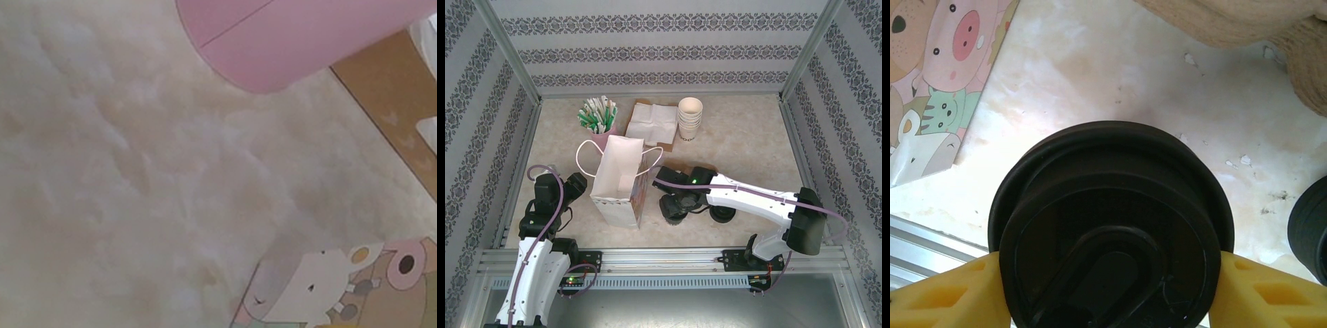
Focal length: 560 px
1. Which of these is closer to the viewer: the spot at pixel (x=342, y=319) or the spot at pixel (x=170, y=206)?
The spot at pixel (x=342, y=319)
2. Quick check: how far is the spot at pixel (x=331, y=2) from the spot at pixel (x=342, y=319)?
5.4 inches
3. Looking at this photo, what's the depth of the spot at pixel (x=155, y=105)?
11.3 inches
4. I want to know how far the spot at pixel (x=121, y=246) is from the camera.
10.0 inches
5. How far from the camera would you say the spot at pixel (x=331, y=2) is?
10.1 inches
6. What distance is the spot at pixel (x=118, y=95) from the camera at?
10.8 inches
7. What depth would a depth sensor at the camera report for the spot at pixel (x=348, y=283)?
9.7 inches
